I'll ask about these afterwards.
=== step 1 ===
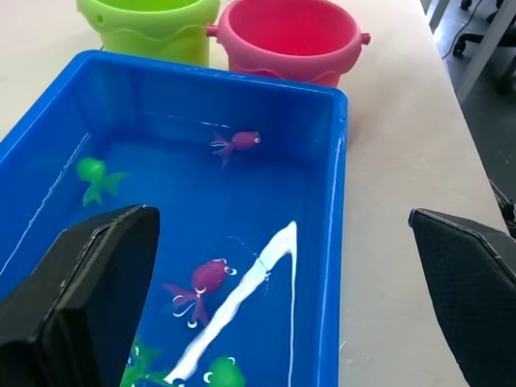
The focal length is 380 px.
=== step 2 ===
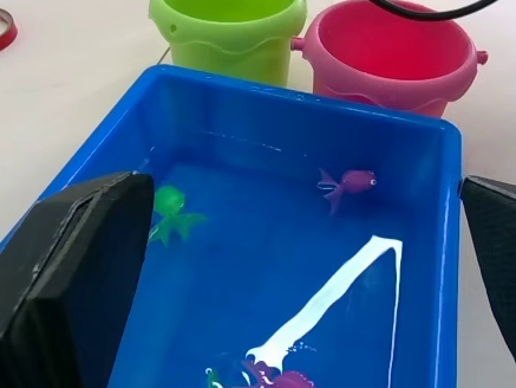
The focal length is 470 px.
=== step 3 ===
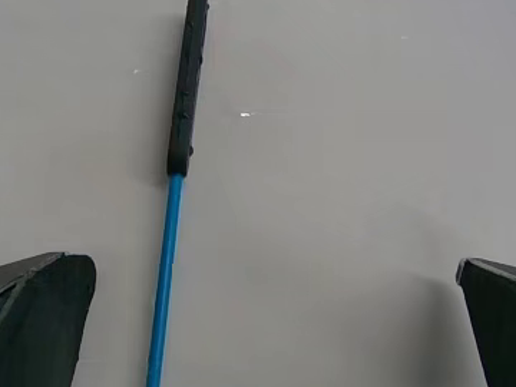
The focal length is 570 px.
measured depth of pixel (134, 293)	103 mm.
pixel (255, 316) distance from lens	105 mm.
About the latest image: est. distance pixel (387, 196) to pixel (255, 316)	38 mm.
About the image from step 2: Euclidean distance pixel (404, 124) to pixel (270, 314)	138 mm.
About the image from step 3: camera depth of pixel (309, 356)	103 mm.
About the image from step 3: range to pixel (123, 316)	101 mm.
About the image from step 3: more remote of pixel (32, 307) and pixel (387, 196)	Pixel (387, 196).
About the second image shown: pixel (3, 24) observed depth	502 mm.
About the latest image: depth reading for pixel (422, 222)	116 mm.
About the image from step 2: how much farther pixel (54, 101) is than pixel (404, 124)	143 mm.
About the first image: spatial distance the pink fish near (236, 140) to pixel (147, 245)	223 mm.
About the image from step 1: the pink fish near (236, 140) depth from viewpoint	304 mm.
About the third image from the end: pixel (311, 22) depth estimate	362 mm.
